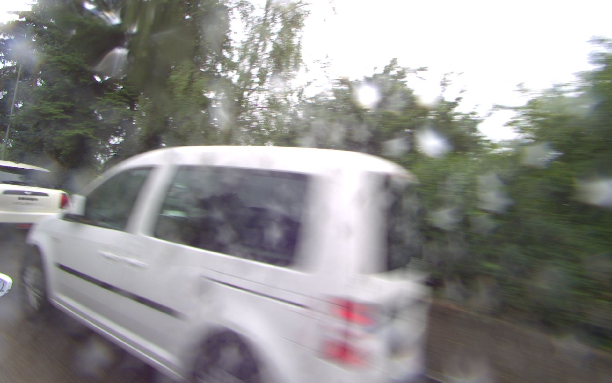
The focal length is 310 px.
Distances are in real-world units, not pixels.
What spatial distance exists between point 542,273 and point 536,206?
91 centimetres

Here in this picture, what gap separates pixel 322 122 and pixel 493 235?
318 centimetres

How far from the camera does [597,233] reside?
4.19 metres

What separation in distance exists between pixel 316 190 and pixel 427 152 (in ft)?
23.4

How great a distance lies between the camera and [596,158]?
4.82 m

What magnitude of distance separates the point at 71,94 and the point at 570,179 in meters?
15.1

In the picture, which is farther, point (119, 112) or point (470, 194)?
point (119, 112)

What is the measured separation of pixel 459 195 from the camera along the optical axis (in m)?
5.29

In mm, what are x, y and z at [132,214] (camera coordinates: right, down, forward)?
(-1329, 102, 2389)

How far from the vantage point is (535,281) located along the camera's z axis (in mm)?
4274

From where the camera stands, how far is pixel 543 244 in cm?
437

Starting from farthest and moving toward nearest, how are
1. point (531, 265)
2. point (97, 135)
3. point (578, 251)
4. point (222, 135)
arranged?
point (97, 135) > point (222, 135) > point (531, 265) > point (578, 251)

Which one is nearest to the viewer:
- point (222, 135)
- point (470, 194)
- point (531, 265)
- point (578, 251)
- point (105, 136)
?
point (578, 251)

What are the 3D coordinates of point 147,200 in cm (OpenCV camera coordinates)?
(-118, 0, 233)

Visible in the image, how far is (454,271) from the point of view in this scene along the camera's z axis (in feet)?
16.9

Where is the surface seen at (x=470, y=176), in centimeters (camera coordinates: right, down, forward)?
(262, -36, 504)

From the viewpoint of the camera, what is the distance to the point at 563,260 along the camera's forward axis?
413cm

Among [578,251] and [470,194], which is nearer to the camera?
[578,251]

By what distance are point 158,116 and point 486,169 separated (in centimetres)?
956

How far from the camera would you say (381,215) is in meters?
1.74

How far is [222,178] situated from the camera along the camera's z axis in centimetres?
214

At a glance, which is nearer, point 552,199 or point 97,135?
point 552,199

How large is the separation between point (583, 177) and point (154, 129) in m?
10.9
